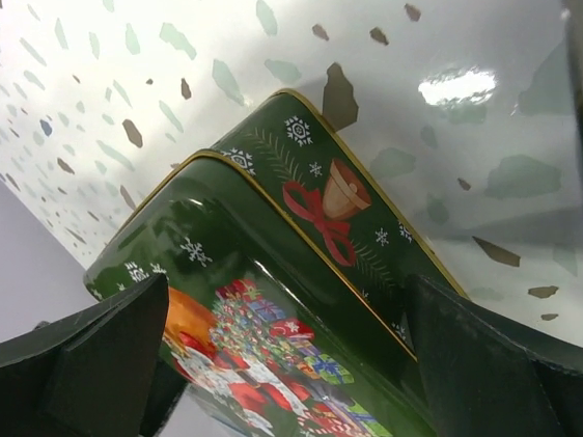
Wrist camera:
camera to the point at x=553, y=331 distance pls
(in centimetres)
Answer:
15.7 cm
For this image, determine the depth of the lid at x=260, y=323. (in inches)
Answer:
5.7 in
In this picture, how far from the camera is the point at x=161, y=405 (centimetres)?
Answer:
25.7 cm
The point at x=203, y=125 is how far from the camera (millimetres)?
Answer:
192 mm
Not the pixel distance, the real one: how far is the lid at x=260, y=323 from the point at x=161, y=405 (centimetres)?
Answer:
15.8 cm
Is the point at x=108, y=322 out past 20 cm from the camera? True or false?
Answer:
false
